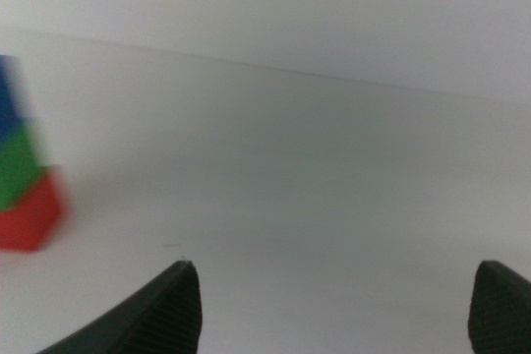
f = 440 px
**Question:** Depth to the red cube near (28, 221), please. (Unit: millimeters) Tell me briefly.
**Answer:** Depth: 341 millimetres.

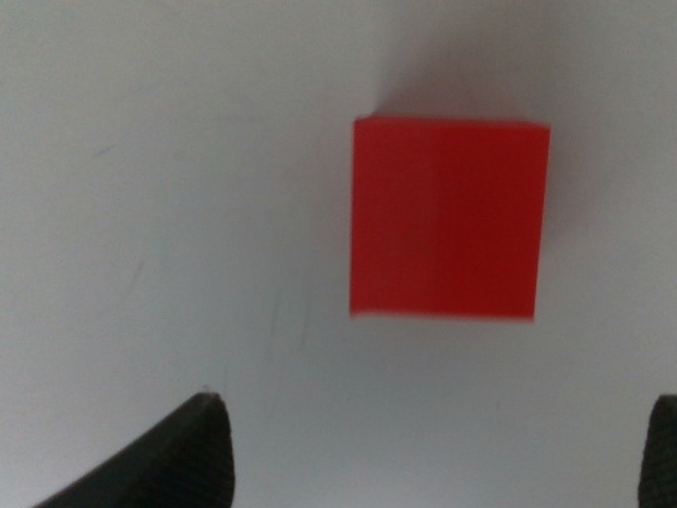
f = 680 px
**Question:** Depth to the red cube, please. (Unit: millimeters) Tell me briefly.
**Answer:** Depth: 164 millimetres.

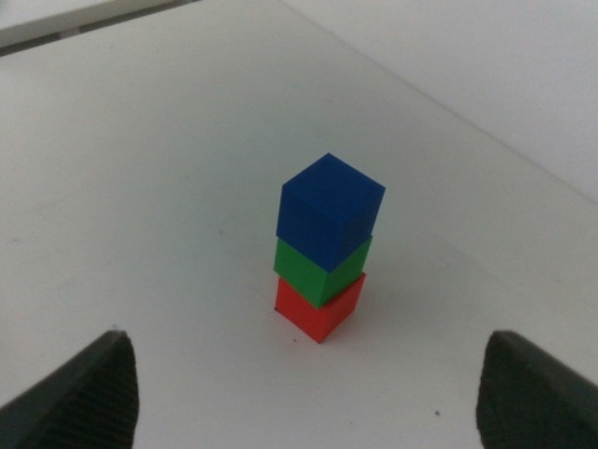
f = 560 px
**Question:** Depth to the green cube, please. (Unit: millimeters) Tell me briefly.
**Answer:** Depth: 401 millimetres.

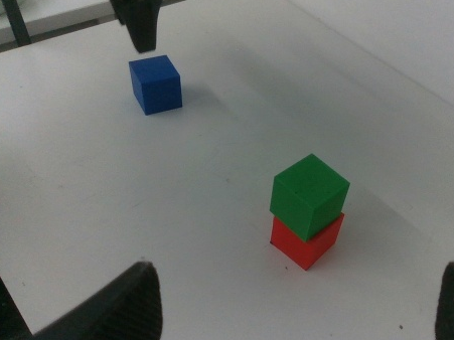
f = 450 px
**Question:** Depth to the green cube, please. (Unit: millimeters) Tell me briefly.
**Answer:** Depth: 397 millimetres.

